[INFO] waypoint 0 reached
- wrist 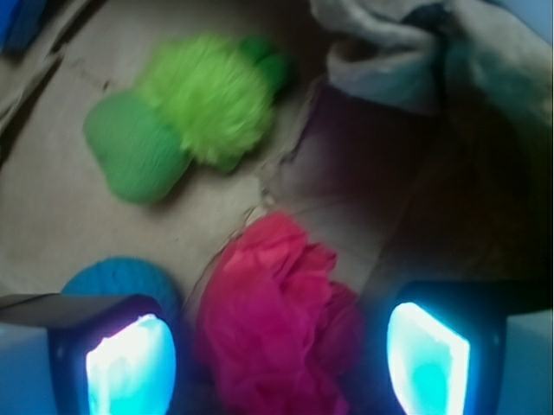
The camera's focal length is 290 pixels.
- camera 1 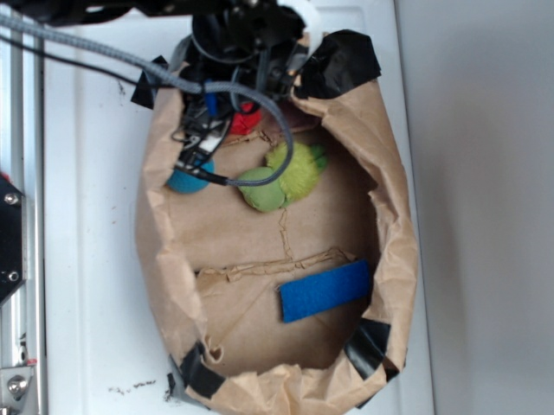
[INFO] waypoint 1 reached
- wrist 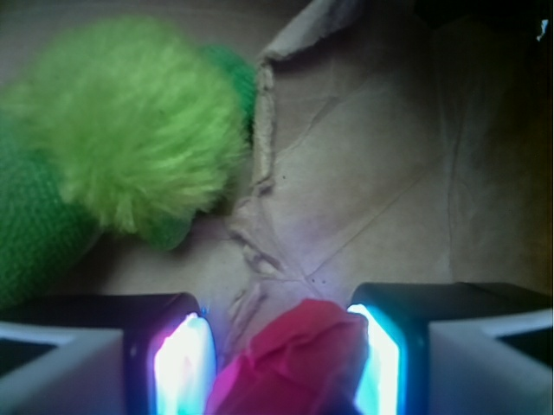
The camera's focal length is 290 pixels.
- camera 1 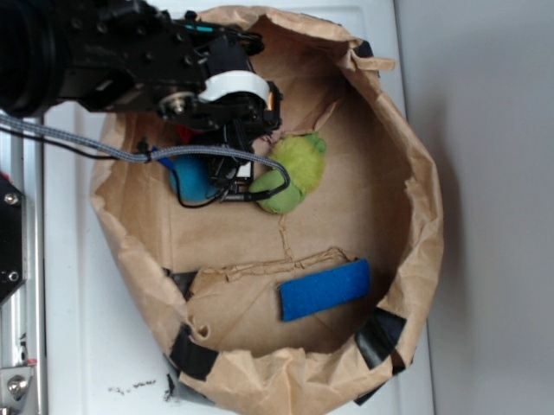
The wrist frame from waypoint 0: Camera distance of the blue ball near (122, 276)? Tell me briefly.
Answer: It's 90 millimetres away.
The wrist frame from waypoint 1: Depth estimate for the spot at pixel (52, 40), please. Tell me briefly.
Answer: I'd say 77 millimetres.
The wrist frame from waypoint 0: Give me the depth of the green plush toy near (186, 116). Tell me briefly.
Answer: The green plush toy near (186, 116) sits about 84 millimetres away.
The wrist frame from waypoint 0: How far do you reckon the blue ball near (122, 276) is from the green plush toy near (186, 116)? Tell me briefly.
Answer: Somewhere around 55 millimetres.
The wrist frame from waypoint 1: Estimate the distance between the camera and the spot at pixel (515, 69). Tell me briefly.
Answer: Around 69 millimetres.
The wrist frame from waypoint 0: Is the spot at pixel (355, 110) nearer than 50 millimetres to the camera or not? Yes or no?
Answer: No.
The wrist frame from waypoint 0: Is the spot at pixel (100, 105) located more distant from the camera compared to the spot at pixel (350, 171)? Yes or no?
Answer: No.
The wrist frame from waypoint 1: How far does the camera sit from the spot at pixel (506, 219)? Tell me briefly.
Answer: 72 millimetres from the camera.
